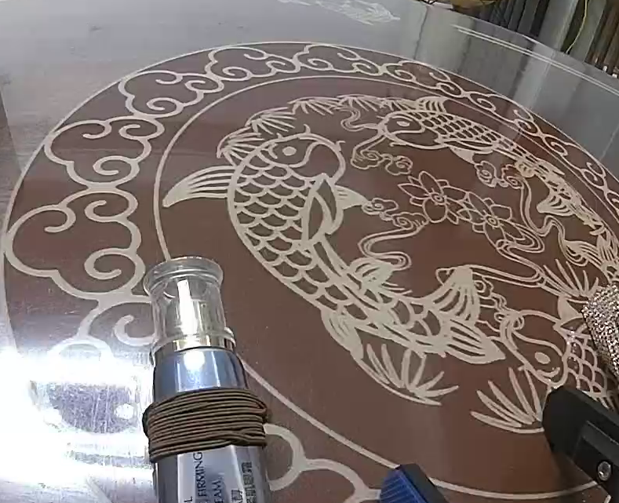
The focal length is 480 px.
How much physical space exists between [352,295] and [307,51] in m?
0.188

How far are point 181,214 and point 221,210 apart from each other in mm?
14

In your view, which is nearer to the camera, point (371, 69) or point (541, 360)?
point (541, 360)

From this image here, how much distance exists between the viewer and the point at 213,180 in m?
0.172

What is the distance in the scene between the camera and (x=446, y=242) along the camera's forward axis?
0.177 metres

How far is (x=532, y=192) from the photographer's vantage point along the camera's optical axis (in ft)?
0.728

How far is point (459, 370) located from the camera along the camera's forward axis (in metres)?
0.137

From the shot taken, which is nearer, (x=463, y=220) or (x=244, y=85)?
(x=463, y=220)

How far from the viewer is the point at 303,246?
0.517 feet

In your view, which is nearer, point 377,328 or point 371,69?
point 377,328

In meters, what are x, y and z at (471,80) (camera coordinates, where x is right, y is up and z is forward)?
(0.117, 0.119, 0.311)

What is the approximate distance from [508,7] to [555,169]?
7.829 ft

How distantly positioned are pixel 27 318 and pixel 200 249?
0.056 m

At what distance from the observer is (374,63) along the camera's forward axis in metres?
0.287

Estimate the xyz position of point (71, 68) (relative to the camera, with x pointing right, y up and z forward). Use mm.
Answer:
(-118, 102, 221)

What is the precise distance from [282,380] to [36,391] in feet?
0.208

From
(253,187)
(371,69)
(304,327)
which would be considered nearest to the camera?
(304,327)

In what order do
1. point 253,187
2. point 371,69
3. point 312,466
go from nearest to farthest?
point 312,466 < point 253,187 < point 371,69

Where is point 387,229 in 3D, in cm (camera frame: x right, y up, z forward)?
(2.8, 0.8, 17.3)

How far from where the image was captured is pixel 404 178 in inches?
7.87

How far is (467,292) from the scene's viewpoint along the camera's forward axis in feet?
0.529

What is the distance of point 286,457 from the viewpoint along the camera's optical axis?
0.108 meters

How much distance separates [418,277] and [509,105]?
201 mm
